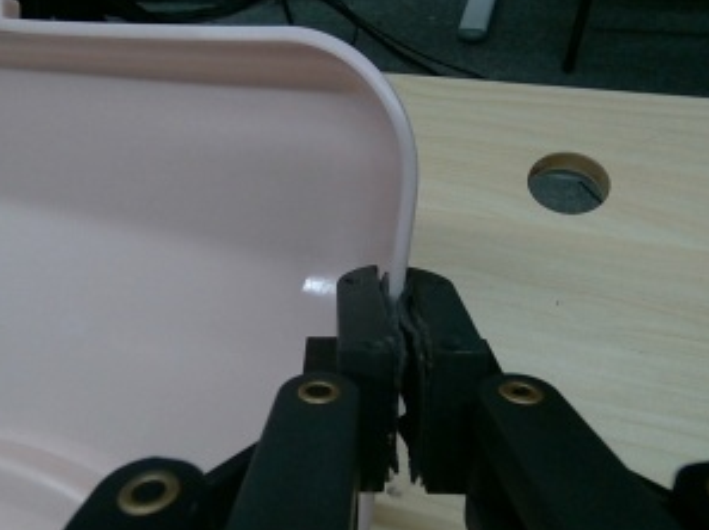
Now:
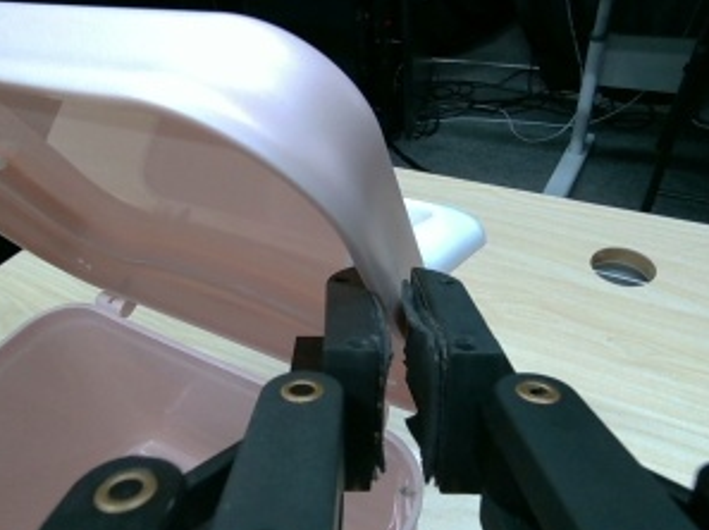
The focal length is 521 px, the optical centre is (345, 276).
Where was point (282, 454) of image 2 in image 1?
on the gripper
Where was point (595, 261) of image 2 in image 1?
[533, 174]
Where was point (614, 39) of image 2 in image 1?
out of view
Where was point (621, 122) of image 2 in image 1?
out of view
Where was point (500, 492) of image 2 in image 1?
on the gripper
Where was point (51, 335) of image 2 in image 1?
out of view
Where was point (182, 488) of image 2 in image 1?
on the gripper
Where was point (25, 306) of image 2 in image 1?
out of view
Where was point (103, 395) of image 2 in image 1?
out of view
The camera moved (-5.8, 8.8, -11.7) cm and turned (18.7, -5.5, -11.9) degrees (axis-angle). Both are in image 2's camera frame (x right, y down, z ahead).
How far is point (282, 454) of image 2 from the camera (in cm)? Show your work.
Match in image 1: it moves with the camera, so can't triangulate
Depth by eye ~ 5.8 cm
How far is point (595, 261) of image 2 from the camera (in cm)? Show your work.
Match in image 1: (533, 174)
Lens distortion: small
With the camera's turn undone = (533, 174) rotated by (-18.7, 5.5, 11.9) degrees = (592, 392)
Disparity in y = 392 - 261 = 131 px
Pixels from centre = 392 - 276 = 116 px
Depth = (focal length * move down - pixels from centre * move ahead) / disparity = (521 * 8.8 - 116 * (-11.7)) / 131 = (4584.8 - (-1357.2)) / 131 = 5942 / 131 = 45.4 cm
